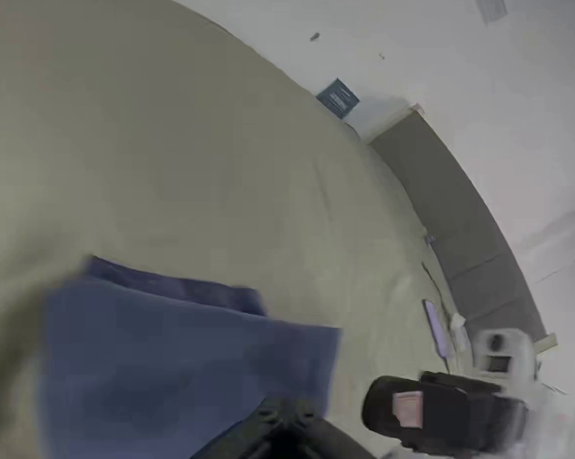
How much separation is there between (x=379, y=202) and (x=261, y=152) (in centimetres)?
47.1

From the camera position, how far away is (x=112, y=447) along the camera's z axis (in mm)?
94

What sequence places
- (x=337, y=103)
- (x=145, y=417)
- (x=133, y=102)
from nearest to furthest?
(x=145, y=417), (x=133, y=102), (x=337, y=103)

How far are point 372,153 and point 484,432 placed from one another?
1.208m

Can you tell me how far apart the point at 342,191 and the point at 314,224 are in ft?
0.678

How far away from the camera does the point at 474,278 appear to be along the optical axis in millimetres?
833

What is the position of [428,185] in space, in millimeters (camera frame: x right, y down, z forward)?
(573, -200, 1054)

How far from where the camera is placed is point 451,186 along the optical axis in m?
0.990

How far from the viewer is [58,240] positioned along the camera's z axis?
147 millimetres

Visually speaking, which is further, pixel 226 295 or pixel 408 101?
pixel 408 101

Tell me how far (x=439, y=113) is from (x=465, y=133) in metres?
0.306

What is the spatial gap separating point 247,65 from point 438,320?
0.859 meters

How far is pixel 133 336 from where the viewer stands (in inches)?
5.36

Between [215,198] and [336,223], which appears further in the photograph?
[336,223]

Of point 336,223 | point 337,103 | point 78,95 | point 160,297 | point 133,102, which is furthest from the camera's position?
point 337,103

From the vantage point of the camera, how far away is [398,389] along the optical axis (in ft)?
0.382

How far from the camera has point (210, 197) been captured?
281 mm

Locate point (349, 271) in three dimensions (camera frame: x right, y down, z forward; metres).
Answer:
(0.096, 0.063, 0.422)

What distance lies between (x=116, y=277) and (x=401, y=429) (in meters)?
0.193

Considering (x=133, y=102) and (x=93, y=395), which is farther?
(x=133, y=102)

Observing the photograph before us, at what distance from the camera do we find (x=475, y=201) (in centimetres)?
91.2

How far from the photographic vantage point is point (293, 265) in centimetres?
32.1

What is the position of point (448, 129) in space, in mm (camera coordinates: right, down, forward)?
(934, -630, 1434)
